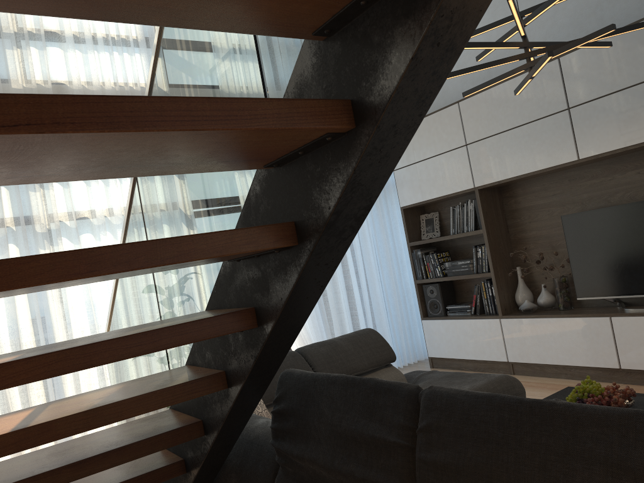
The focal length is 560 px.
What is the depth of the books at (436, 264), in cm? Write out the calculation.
Edge pixels: (432, 252), (441, 277)
Actual size: about 26.7 cm
Apparent size = sqrt((441 - 432)^2 + (277 - 252)^2) = 27 px
Depth = focal length * actual size / apparent size = 560 * 26.7 / 27 = 553.8 cm
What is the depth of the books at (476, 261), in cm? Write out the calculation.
Edge pixels: (476, 245), (476, 273)
Actual size: about 25.9 cm
Apparent size = 273 - 245 = 28 px
Depth = focal length * actual size / apparent size = 560 * 25.9 / 28 = 518.0 cm
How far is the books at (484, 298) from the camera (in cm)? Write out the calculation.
Edge pixels: (482, 281), (486, 314)
Actual size: about 31.4 cm
Apparent size = sqrt((486 - 482)^2 + (314 - 281)^2) = 33 px
Depth = focal length * actual size / apparent size = 560 * 31.4 / 33 = 532.8 cm
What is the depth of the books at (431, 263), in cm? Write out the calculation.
Edge pixels: (428, 251), (432, 278)
Actual size: about 27.5 cm
Apparent size = sqrt((432 - 428)^2 + (278 - 251)^2) = 27 px
Depth = focal length * actual size / apparent size = 560 * 27.5 / 27 = 570.4 cm
